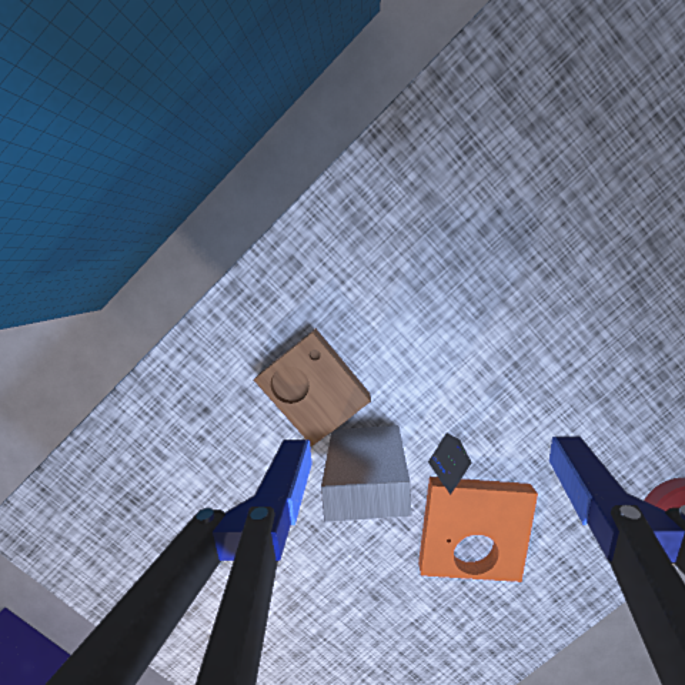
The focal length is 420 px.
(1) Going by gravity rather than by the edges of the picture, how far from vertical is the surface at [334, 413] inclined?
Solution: 90°.
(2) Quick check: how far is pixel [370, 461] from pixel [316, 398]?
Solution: 9cm.
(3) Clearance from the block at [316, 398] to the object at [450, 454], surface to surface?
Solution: 10cm.
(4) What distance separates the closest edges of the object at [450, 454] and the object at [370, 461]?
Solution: 3cm.
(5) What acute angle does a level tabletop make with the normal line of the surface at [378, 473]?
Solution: 0°.
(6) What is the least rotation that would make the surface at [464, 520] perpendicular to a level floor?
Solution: 90°.
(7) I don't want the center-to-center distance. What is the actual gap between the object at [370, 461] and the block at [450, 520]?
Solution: 5cm.
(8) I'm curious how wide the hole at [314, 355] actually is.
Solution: 1cm.
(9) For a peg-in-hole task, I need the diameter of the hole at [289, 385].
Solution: 4cm.
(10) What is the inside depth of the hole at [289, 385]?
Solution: 1cm.
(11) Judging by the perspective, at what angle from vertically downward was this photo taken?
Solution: 12°.
